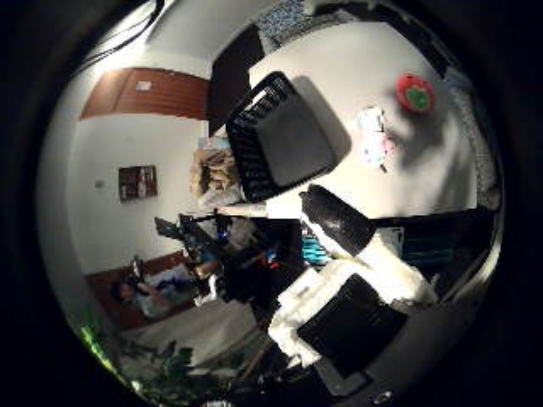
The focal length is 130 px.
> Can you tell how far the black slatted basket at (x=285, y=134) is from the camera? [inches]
17.2
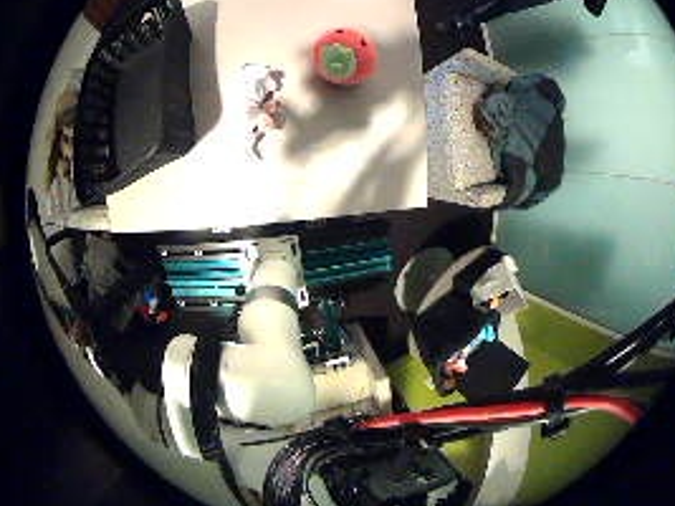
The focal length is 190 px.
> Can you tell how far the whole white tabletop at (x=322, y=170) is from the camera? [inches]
14.0
